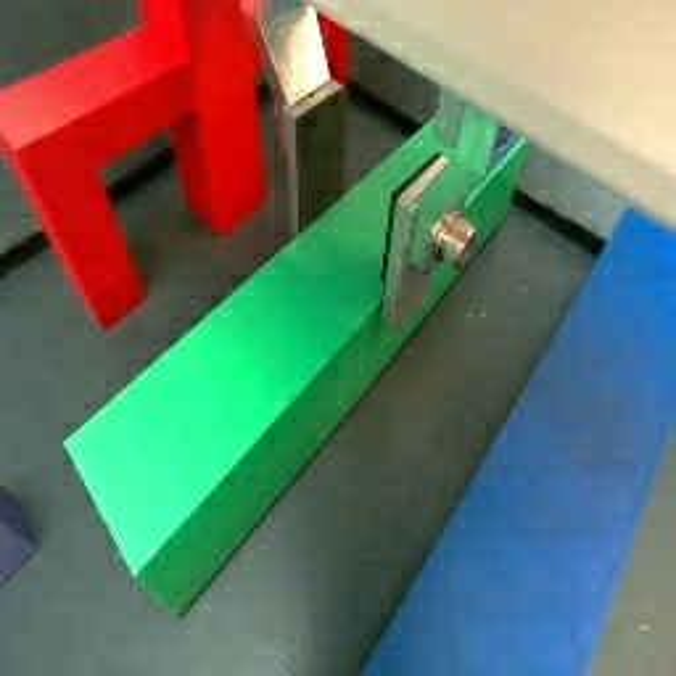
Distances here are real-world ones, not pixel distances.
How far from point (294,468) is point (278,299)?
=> approximately 4.6 centimeters
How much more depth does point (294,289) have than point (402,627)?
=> approximately 5.9 centimeters
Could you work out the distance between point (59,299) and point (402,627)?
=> approximately 17.6 centimeters
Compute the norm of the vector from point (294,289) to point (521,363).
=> approximately 9.9 centimeters
